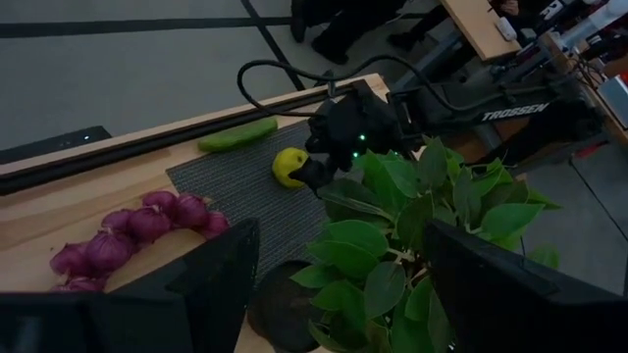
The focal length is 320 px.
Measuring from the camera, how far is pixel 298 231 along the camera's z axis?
0.596 m

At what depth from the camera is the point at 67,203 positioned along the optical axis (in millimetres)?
426

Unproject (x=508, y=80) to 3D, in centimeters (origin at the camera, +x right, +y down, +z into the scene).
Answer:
(128.7, -65.9, 210.4)

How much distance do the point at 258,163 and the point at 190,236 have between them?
0.621 feet

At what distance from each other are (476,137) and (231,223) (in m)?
2.274

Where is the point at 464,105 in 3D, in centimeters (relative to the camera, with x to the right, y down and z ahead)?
(19.5, -9.7, 41.5)

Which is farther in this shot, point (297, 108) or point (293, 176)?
point (297, 108)

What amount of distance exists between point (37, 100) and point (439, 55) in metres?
2.325

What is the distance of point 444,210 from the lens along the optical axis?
176mm

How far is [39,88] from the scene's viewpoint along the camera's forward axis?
1269 millimetres

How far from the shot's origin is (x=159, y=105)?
1507 mm

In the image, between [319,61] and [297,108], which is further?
[319,61]

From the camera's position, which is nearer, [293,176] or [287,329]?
[287,329]

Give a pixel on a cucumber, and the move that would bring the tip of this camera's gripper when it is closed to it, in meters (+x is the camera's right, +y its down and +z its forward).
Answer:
[238, 134], offset (-0.153, -0.102, 0.479)

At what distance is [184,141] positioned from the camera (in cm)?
55.1

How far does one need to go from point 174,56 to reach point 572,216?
4084 millimetres

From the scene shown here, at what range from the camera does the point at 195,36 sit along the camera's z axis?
1802 mm

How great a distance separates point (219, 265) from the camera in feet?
0.231
